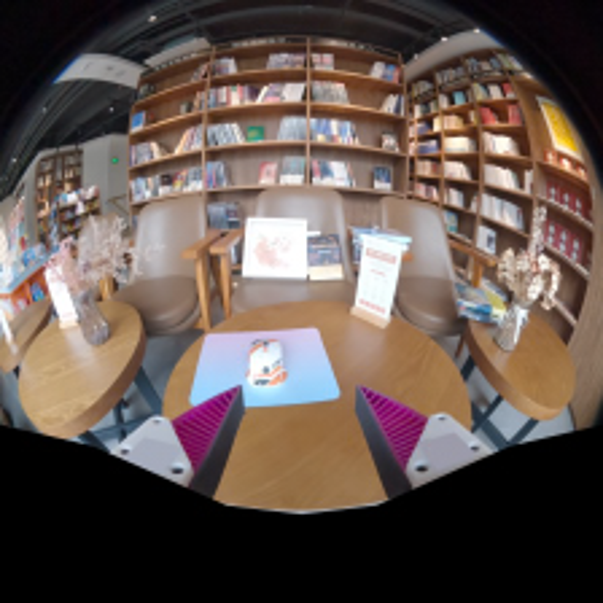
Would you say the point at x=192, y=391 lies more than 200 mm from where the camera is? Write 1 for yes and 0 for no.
1
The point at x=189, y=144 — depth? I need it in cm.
146.9 cm
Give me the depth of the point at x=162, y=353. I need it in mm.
1158 mm
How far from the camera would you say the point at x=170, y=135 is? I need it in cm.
154.2 cm
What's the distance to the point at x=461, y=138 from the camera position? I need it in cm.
163.7 cm
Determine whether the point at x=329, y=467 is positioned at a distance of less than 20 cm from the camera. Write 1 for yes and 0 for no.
0
